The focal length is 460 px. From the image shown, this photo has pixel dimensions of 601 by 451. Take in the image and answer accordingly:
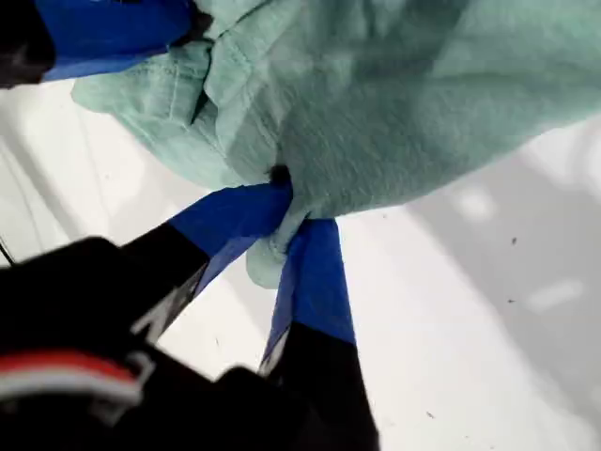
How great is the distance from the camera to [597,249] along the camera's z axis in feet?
0.552

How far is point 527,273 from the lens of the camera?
18.6cm

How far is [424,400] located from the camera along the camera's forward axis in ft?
0.806

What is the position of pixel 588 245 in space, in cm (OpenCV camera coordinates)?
(10.6, 0.7, 17.0)

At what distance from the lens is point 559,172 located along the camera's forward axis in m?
0.164

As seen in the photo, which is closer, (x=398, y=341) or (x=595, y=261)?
(x=595, y=261)

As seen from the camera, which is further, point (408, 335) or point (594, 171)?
point (408, 335)

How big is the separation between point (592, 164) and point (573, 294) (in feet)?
0.174

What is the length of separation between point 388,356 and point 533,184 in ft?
0.396

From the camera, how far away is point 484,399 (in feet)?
0.735

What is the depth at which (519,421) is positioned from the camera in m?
0.218

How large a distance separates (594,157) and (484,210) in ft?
0.137

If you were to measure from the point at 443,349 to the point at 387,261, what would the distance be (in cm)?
5.1

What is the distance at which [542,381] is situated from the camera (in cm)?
20.3

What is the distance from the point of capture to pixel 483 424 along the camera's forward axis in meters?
0.230

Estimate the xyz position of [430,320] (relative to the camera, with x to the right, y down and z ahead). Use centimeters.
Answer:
(6.3, 4.5, 22.0)

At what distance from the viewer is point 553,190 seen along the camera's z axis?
16.8cm

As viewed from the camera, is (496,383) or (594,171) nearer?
(594,171)

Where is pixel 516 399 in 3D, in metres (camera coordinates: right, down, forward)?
(0.101, 0.080, 0.214)

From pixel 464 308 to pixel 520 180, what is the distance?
2.57 inches

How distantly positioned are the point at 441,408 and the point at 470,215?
11.3 centimetres
